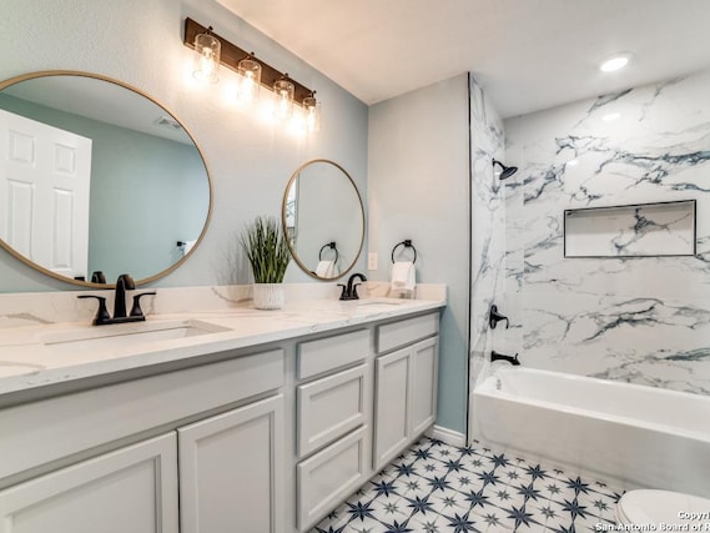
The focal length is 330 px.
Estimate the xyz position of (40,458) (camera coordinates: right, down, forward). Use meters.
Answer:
(-0.63, 0.39, 0.67)

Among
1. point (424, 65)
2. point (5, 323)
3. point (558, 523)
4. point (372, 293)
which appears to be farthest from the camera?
point (372, 293)

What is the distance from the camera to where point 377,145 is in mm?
2465

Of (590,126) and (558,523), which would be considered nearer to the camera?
(558,523)

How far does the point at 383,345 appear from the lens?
5.33 feet

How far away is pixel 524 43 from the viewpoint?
181 cm

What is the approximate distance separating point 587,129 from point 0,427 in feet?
10.5

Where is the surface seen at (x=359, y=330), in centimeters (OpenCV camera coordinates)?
(2, 28, 148)

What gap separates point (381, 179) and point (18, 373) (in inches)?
85.7

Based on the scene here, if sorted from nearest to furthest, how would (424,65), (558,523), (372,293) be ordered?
(558,523) < (424,65) < (372,293)

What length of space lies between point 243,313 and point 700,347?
268 cm

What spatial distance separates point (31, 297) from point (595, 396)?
10.1 ft

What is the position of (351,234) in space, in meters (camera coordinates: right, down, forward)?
(-0.03, -0.23, 2.36)

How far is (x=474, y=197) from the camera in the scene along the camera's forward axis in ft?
6.87

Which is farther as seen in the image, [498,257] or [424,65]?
[498,257]

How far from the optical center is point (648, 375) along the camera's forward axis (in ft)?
7.10

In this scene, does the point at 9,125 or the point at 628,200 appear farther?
the point at 628,200

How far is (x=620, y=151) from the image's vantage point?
7.43ft

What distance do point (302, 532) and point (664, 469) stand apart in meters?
1.73

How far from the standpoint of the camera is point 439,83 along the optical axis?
2.18 m

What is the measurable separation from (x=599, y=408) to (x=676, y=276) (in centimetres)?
100

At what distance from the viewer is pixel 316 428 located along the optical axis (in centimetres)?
128

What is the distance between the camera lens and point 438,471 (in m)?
1.82
